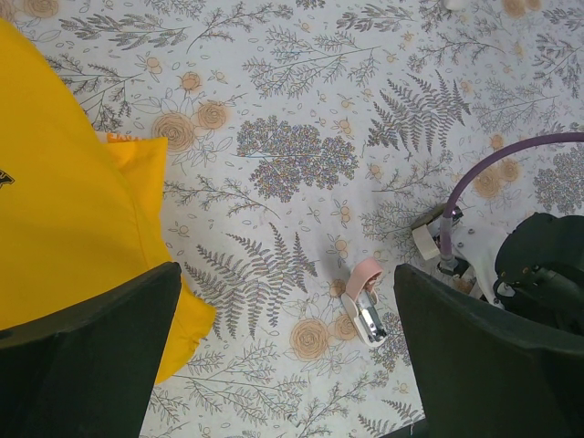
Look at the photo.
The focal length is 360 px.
> In which direction and by how much should the end effector translate sideways to align with the stapler at 368,317? I need it in centimetres. Round it. Return JSON. Positive means right.
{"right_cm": 8}
> Left or right: where is the small pale beige block at 425,239 relative to the jaws? Return JSON.
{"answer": "right"}
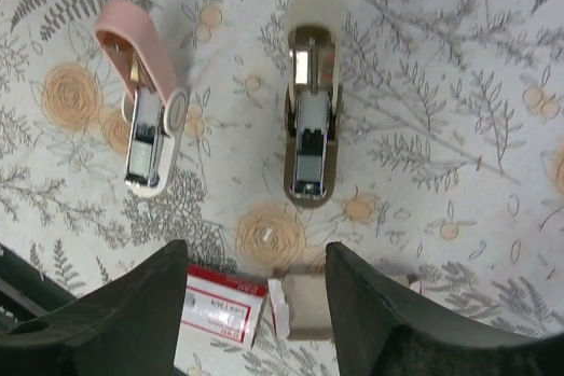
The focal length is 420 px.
> In which direction and by how much should the end effector translate sideways to align with the staples at 223,308? I need it in centimetres. Round it. Return JSON. Positive means right.
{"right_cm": -2}
> Left or right: where is the pink stapler at 147,98 relative to the jaws? Return JSON.
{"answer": "left"}
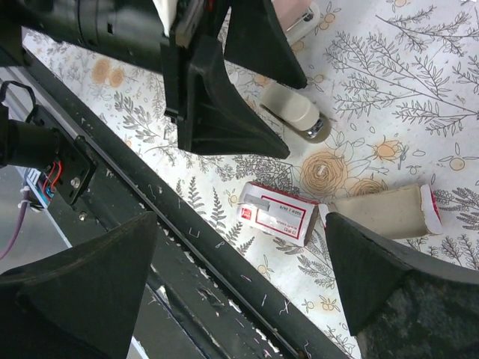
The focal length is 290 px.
> In which direction and by how much should the end effector translate sideways to align with the stapler at 293,13? I need it in centimetres. Round it. Return JSON. Positive means right.
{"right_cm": 4}
